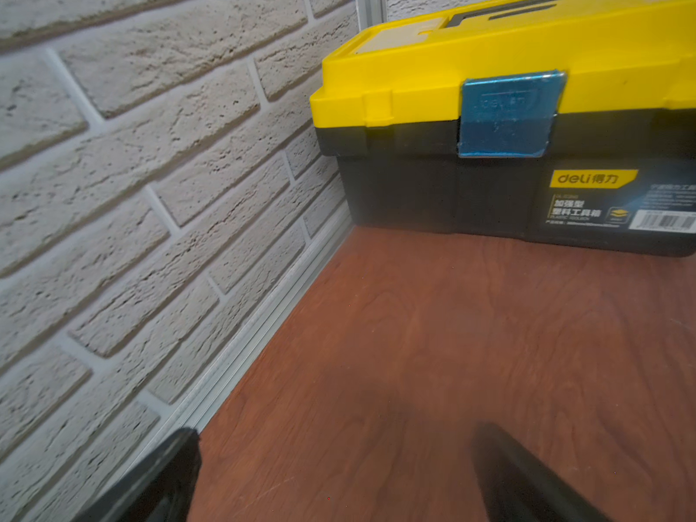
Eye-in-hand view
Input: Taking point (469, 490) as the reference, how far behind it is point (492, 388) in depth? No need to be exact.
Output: Approx. 4 centimeters.
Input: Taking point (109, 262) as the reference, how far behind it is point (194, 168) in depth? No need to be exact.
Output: Approx. 4 centimeters.
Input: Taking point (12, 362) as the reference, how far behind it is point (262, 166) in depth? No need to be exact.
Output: Approx. 15 centimeters.
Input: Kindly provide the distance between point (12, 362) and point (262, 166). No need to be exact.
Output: Approx. 26 centimeters.
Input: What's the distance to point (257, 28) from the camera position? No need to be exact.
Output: Approx. 30 centimeters.
